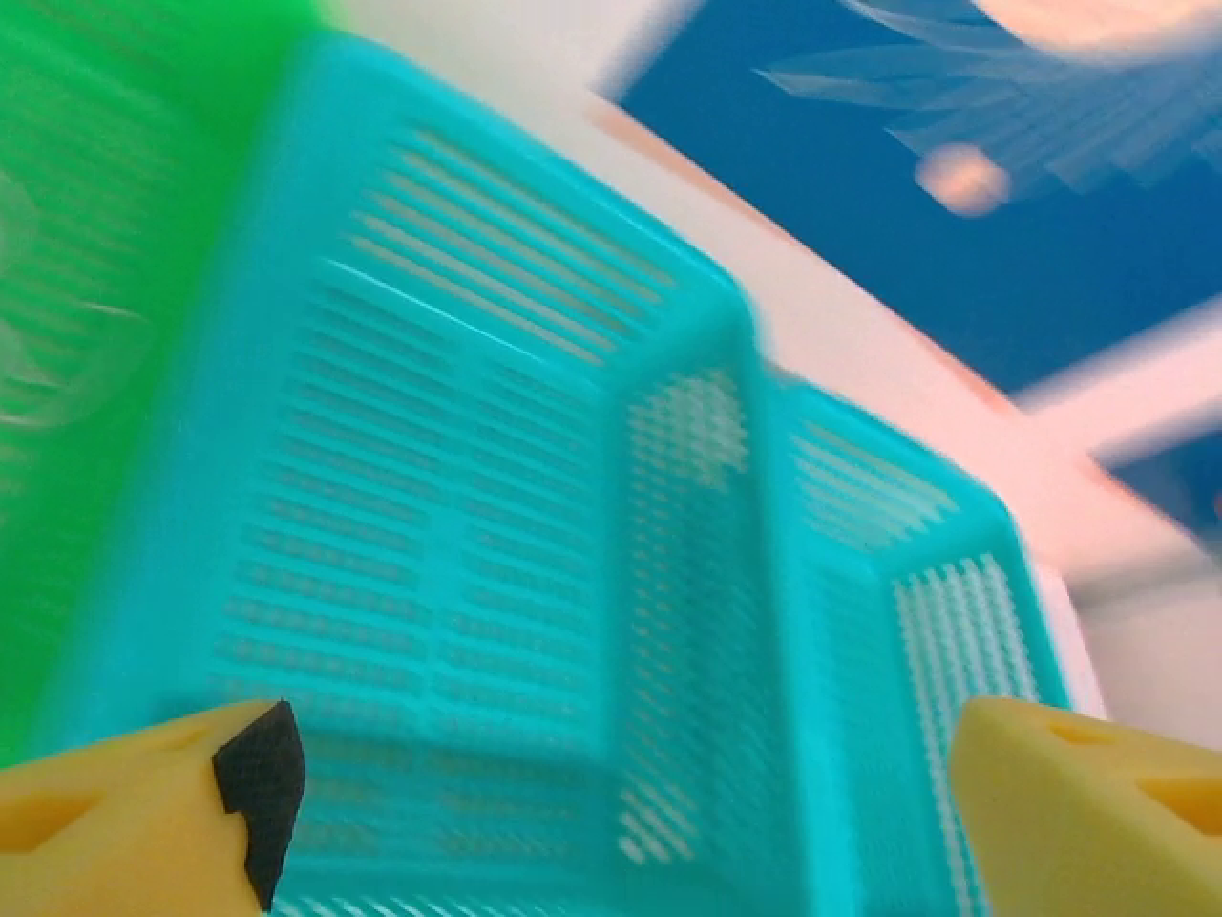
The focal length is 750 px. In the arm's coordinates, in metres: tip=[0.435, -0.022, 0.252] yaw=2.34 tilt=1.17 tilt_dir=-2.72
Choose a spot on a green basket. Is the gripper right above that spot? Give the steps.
Green basket: pixel (134, 100)
Spot straight below the gripper: (184, 875)
Error right in the picture: about -0.117 m
Error up in the picture: about 0.310 m
Picture right, in the arm's axes = (cos(yaw), sin(yaw)) = (cos(2.34), sin(2.34)) = (-0.696, 0.718)
Picture up, in the arm's axes = (-sin(yaw), cos(yaw)) = (-0.718, -0.696)
Move = error right * picture right + error up * picture up = -0.117 * (-0.696, 0.718) + 0.310 * (-0.718, -0.696) = (-0.141, -0.300) m
Target = tip + move = (0.435, -0.022) + (-0.141, -0.300) = (0.294, -0.322) m
Distance to move = sqrt((-0.141)^2 + (-0.300)^2) = 0.331 m
Lined up (within 0.02 m)? 0.331 >= 0.02, so no
